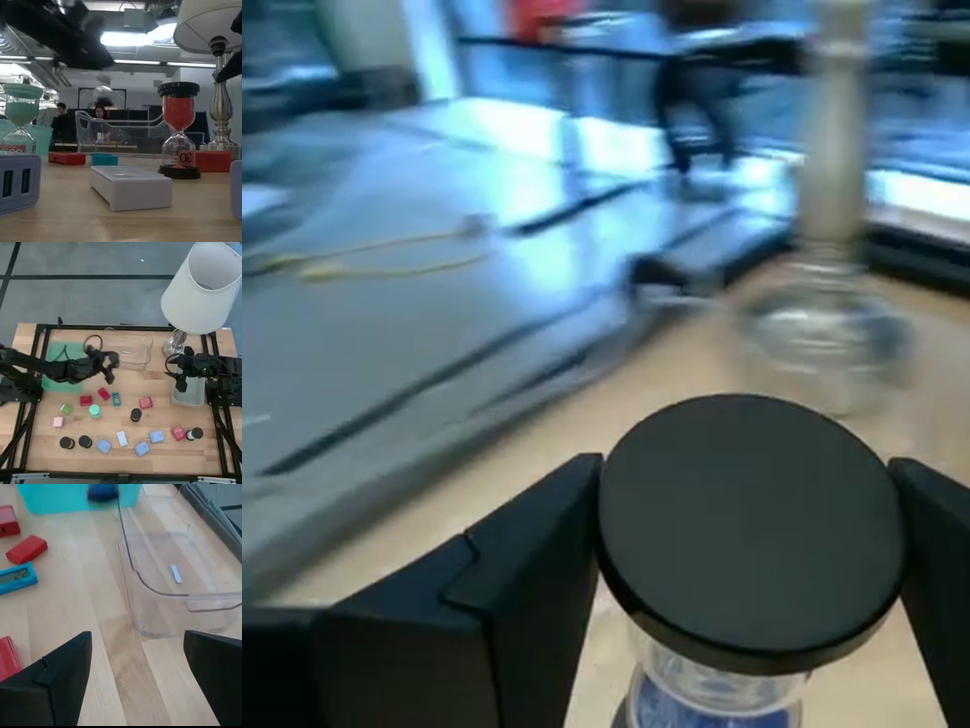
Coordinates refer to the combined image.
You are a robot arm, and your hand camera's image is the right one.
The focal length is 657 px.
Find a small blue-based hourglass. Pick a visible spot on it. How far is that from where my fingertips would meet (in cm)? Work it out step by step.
Where the fingertips would meet: pixel (741, 484), depth ≈ 11.0 cm
Small blue-based hourglass: pixel (748, 537), depth ≈ 9.2 cm
Ahead = object depth − fingertip depth = 9.2 − 11.0 = -1.8 cm
Right of the fingertips ≈ -0.1 cm
Down from the fingertips ≈ 0.4 cm
Total distance = √(ahead² + right² + down²) = √((-1.8)² + (-0.1)² + 0.4²) = 1.8 cm
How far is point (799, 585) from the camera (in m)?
0.087
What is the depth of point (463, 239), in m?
2.812
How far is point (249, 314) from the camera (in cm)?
233.4
